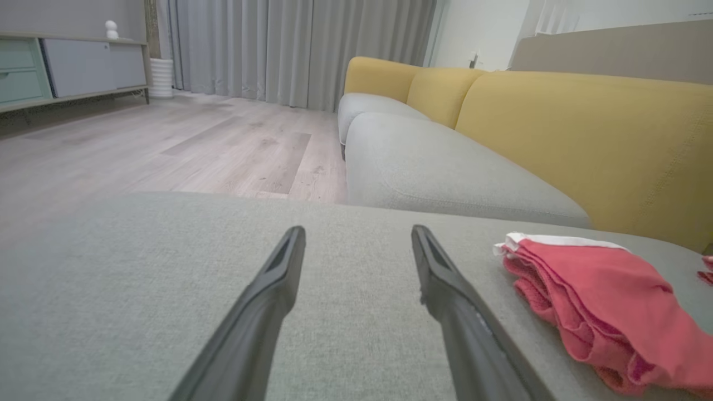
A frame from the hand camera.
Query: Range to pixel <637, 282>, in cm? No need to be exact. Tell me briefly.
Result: Measured from the camera, pixel <637, 282> is 22 cm away.
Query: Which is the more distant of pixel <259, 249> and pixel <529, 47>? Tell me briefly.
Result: Checking pixel <259, 249> against pixel <529, 47>, the farther from the camera turns out to be pixel <529, 47>.
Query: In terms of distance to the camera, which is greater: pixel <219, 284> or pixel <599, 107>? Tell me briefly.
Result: Between pixel <219, 284> and pixel <599, 107>, the more distant from the lens is pixel <599, 107>.
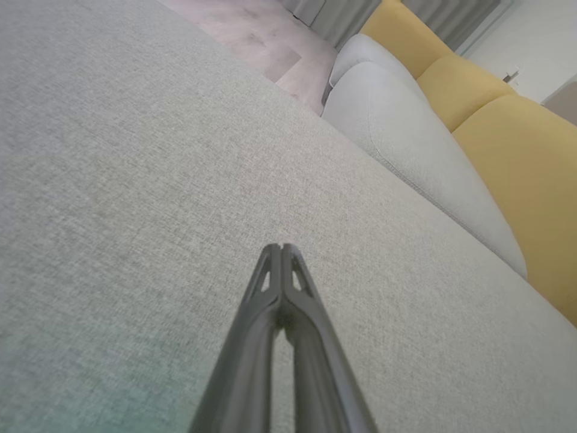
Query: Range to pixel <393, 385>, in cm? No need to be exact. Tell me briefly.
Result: Measured from the camera, pixel <393, 385> is 16 cm away.
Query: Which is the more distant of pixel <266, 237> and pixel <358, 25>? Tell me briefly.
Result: Checking pixel <266, 237> against pixel <358, 25>, the farther from the camera turns out to be pixel <358, 25>.
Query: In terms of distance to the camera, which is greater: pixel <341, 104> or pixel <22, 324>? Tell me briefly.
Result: Between pixel <341, 104> and pixel <22, 324>, the more distant from the lens is pixel <341, 104>.
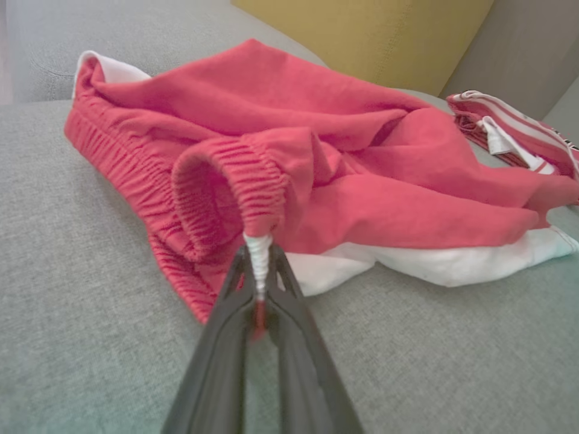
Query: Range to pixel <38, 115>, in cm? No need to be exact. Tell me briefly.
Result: Measured from the camera, pixel <38, 115> is 19 cm away.
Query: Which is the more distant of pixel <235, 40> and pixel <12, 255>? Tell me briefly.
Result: Checking pixel <235, 40> against pixel <12, 255>, the farther from the camera turns out to be pixel <235, 40>.
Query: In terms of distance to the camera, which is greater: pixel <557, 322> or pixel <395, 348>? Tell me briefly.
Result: Between pixel <557, 322> and pixel <395, 348>, the more distant from the lens is pixel <557, 322>.
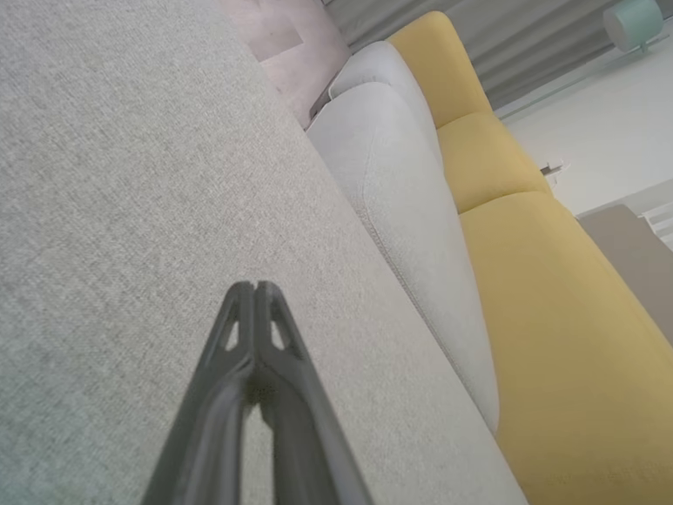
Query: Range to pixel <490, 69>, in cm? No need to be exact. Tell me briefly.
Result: Measured from the camera, pixel <490, 69> is 346 cm away.
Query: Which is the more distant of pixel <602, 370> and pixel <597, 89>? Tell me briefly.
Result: Checking pixel <602, 370> against pixel <597, 89>, the farther from the camera turns out to be pixel <597, 89>.
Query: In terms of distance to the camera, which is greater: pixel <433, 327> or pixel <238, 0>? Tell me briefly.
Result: Between pixel <433, 327> and pixel <238, 0>, the more distant from the lens is pixel <238, 0>.
